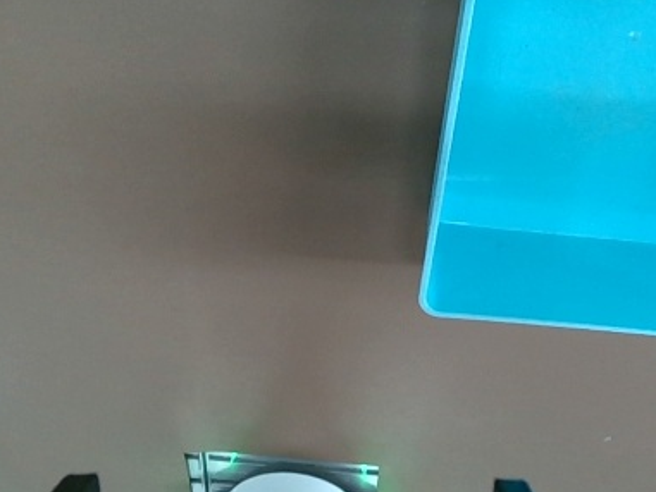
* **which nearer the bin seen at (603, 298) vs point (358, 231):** The bin seen at (603, 298)
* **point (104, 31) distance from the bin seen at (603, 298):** 37.7cm
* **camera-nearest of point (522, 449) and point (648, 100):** Point (648, 100)
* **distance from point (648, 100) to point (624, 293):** 13.0cm
